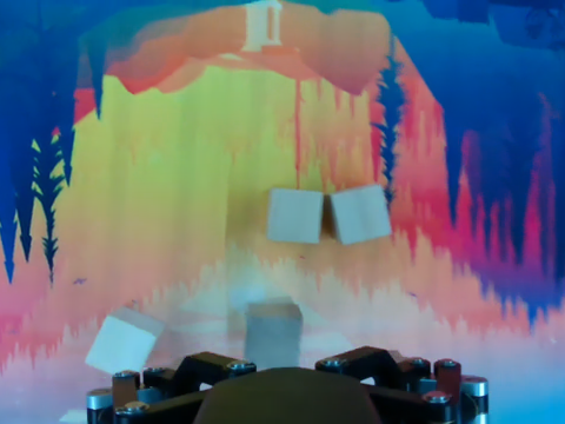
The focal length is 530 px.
Operator: How much distance separates the camera from the surface at (416, 66) (mm)? A rough figure will do. Answer in JSON.
Robot: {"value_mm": 377}
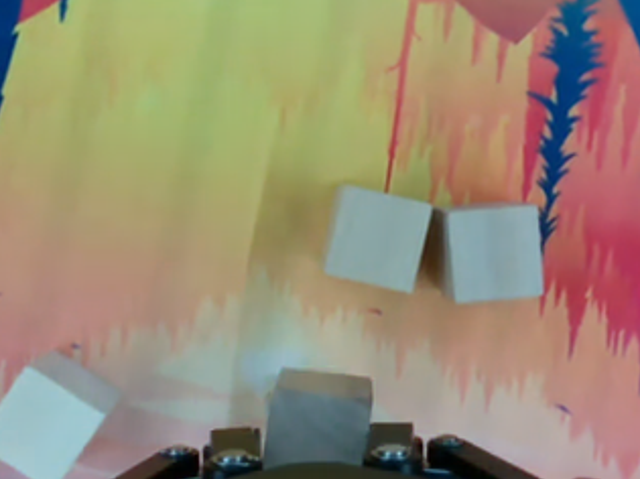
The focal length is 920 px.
Operator: How much distance separates the camera from the surface at (484, 319) (mm)? A rough figure will do. Answer in JSON.
Robot: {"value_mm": 332}
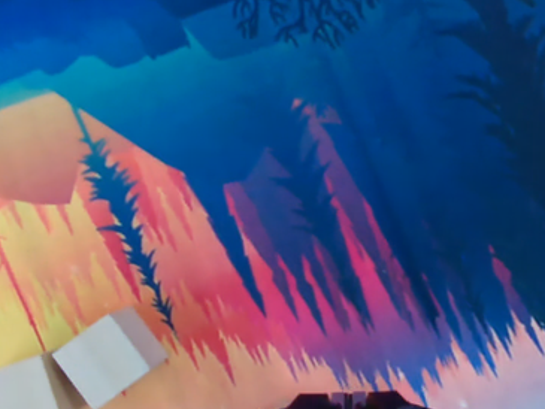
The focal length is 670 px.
Operator: How much distance separates the camera from the surface at (490, 114) (mm)? A rough figure will do. Answer in JSON.
Robot: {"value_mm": 308}
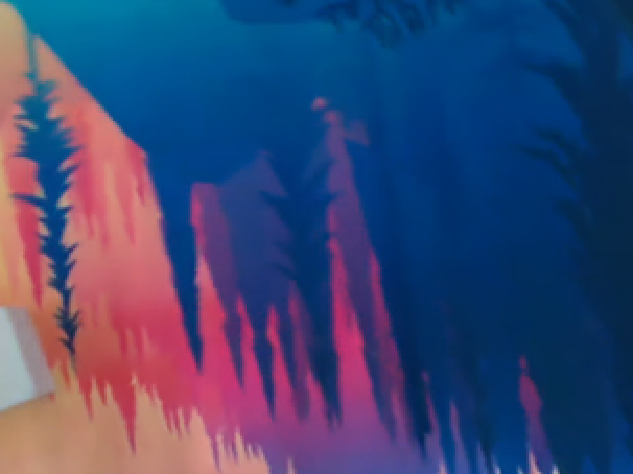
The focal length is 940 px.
Operator: How much distance separates the camera from the surface at (47, 205) (mm)? A rough figure will do. Answer in JSON.
Robot: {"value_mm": 322}
